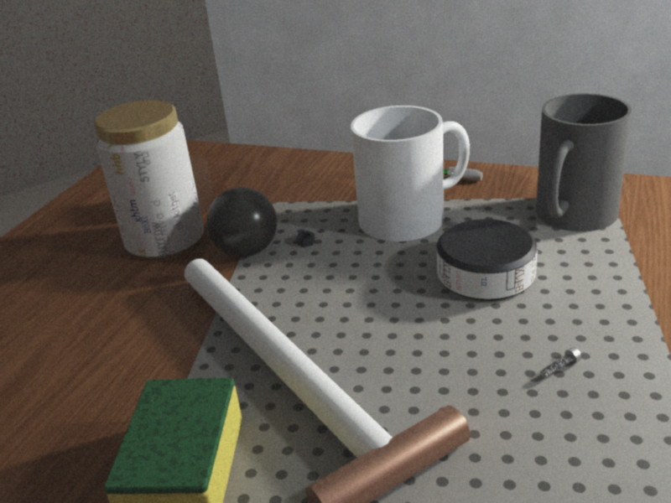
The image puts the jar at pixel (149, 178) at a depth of 685 millimetres.
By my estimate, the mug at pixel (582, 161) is 670 millimetres from the camera.
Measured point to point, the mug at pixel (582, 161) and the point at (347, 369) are 289 millimetres apart.
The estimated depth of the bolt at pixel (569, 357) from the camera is 548 millimetres.
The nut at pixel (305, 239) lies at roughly 725 millimetres from the camera.
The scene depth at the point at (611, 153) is 668 millimetres.
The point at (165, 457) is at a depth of 458 millimetres.
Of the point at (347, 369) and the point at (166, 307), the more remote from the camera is the point at (166, 307).
